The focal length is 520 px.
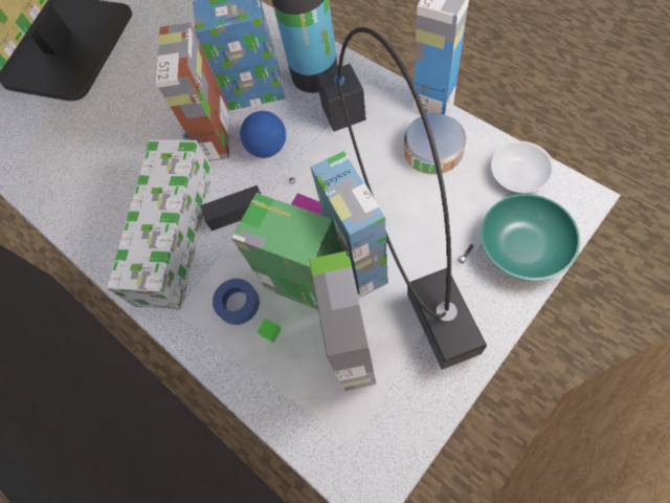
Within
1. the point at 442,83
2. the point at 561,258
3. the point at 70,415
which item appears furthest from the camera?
the point at 70,415

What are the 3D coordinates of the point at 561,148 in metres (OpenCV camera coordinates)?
(0.769, -0.350, 1.768)

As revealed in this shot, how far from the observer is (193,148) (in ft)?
2.318

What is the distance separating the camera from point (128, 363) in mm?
1446

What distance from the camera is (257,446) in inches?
58.33

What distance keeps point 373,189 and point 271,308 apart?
0.219 metres

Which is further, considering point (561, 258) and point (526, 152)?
point (526, 152)

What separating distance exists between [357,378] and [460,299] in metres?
0.152

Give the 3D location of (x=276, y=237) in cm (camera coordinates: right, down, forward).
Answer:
(-6.0, -1.5, 54.0)

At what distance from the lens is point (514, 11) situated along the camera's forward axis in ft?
6.695

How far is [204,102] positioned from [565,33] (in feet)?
5.801

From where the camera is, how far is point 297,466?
0.597 metres

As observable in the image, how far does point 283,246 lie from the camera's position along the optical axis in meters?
0.535

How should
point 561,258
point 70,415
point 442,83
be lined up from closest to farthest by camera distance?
1. point 561,258
2. point 442,83
3. point 70,415

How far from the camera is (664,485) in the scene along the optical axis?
546 millimetres

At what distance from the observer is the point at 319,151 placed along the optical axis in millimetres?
771

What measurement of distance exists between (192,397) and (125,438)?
724 millimetres

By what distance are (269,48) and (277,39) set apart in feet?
0.547

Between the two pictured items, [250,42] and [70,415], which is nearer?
[250,42]

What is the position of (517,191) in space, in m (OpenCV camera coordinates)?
(0.240, -0.079, 0.684)

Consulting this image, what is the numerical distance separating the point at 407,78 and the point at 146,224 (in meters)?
0.370

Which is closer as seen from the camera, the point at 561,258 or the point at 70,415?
the point at 561,258

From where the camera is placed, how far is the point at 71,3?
3.120 feet
